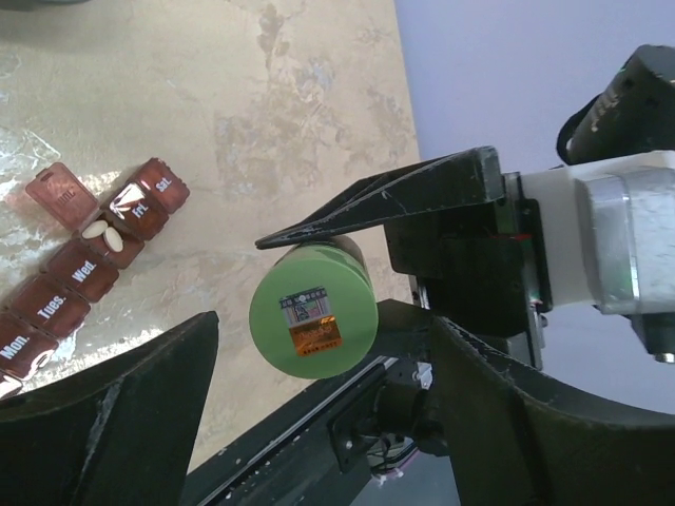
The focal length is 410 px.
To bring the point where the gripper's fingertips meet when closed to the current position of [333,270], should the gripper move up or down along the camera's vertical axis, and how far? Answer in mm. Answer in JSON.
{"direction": "up", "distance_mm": 19}

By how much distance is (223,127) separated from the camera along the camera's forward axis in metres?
0.39

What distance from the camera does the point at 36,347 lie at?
9.77 inches

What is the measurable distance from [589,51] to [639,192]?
56.8 centimetres

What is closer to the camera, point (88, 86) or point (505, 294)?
point (505, 294)

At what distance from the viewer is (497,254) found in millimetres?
177

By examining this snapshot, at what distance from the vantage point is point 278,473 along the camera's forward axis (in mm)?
416

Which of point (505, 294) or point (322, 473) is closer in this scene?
point (505, 294)

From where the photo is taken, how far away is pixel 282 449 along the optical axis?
0.42 meters

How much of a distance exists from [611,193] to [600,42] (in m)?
0.57

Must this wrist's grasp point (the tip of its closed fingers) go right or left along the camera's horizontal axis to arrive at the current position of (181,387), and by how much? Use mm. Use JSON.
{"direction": "left", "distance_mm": 37}

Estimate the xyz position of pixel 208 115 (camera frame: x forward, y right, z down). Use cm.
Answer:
(37.5, -12.5, -12.9)

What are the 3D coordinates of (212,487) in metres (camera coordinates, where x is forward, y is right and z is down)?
(0.364, -0.118, 0.207)

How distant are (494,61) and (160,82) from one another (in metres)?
0.50

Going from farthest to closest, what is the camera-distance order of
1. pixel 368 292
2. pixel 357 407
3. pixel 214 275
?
pixel 357 407
pixel 214 275
pixel 368 292

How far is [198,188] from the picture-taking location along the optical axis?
36.4 cm

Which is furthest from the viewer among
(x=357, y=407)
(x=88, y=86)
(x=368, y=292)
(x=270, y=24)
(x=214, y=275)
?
(x=357, y=407)

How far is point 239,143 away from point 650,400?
2.240ft

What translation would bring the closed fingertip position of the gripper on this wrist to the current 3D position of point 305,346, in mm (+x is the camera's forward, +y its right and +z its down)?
(11, -7, 10)

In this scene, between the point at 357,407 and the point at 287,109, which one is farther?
the point at 357,407

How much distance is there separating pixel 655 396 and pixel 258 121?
0.68 m

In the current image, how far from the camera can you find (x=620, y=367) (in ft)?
2.06

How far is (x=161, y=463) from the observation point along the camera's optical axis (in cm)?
10.1

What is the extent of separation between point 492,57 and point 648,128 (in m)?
0.52

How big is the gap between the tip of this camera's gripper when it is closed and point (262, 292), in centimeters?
2.6

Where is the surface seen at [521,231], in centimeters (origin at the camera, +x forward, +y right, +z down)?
(17.5, 7.6, -1.1)

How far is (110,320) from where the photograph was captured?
0.995 feet
